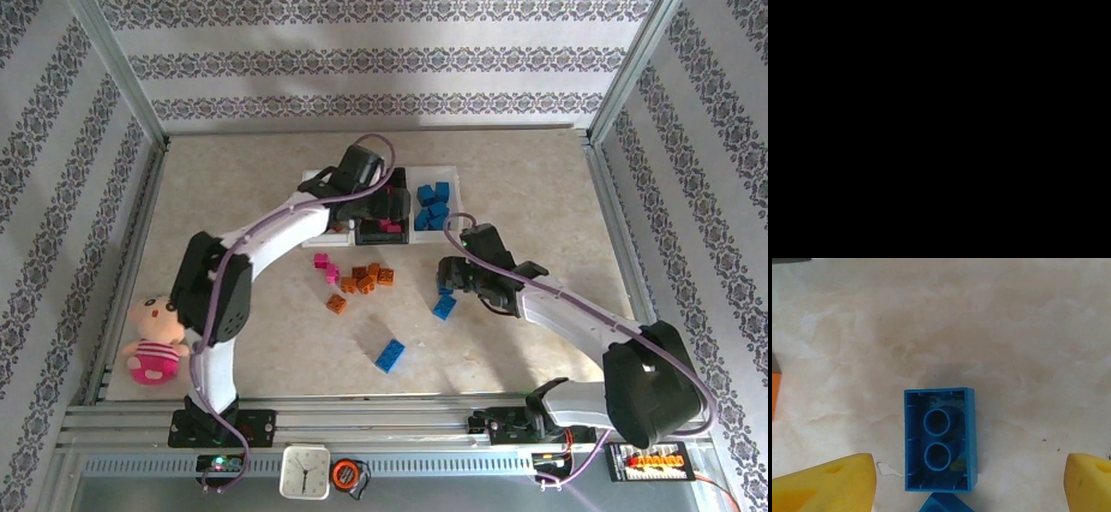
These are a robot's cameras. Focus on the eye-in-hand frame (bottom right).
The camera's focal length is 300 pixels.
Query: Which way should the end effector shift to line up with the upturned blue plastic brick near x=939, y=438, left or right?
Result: Pretty sure it's left.
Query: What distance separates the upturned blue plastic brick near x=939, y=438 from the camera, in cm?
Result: Roughly 14.6cm.
